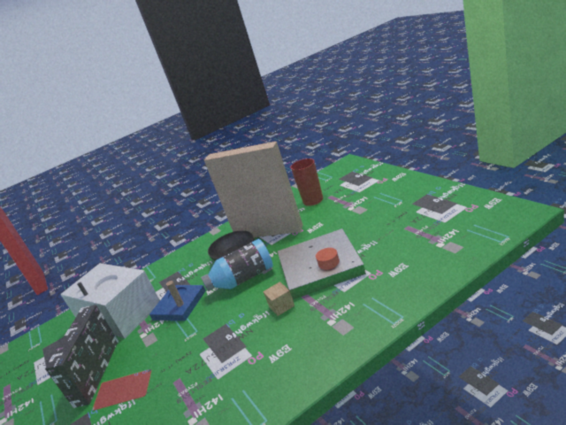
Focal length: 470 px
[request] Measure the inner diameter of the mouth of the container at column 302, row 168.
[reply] About 53 millimetres
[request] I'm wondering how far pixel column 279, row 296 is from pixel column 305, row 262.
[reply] About 105 millimetres
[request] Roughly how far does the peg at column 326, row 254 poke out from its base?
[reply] About 19 millimetres
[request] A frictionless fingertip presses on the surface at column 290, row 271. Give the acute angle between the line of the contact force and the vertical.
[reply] About 0°
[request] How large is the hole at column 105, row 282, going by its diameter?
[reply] About 46 millimetres
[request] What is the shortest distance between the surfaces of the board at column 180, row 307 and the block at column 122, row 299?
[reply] About 10 millimetres
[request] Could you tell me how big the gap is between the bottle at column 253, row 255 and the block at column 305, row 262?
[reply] About 15 millimetres
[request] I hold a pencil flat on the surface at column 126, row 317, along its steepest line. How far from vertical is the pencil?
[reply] About 0°
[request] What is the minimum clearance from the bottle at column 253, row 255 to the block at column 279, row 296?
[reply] About 81 millimetres
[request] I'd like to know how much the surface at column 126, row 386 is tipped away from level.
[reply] About 0°
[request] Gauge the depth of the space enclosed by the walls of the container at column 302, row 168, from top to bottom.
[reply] About 88 millimetres
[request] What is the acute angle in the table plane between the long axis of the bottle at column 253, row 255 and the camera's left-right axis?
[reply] About 26°
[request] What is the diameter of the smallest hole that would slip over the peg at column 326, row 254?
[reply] About 39 millimetres
